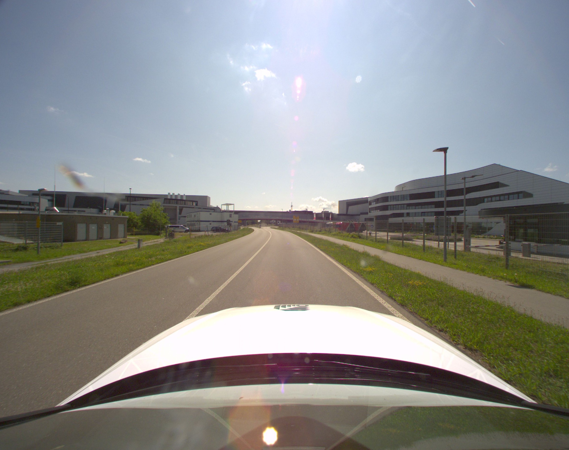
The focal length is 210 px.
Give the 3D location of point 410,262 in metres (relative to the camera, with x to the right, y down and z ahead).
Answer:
(5.32, 1.67, 9.27)

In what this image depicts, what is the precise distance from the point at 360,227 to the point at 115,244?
29.3m

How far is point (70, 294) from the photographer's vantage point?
4962 mm

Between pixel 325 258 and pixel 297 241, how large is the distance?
1032 centimetres

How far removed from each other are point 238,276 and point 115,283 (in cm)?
331

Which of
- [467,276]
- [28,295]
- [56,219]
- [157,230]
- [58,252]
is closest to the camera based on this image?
[28,295]

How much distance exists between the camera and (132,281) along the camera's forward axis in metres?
6.01

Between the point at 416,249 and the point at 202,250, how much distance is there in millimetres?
13902

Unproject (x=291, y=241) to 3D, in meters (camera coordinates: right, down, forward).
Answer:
(0.29, 1.60, 19.83)

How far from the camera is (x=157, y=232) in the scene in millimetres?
44974

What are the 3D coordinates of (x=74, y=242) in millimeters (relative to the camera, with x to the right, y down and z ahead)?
(-25294, 2185, 25198)

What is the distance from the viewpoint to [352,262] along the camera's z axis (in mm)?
8189

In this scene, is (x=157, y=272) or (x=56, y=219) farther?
(x=56, y=219)

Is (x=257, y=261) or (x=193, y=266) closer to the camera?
(x=193, y=266)

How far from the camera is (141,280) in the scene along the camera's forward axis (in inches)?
240

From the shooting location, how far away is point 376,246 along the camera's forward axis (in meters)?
15.4

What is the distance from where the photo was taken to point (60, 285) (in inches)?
208

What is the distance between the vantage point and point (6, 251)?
52.2ft

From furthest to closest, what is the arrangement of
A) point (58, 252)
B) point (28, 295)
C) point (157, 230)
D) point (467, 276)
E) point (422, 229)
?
1. point (157, 230)
2. point (58, 252)
3. point (422, 229)
4. point (467, 276)
5. point (28, 295)

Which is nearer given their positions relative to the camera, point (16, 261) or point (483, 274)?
point (483, 274)

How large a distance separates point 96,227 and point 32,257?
1541 centimetres

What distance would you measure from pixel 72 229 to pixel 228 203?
4225 centimetres

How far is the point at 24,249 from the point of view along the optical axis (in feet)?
55.3
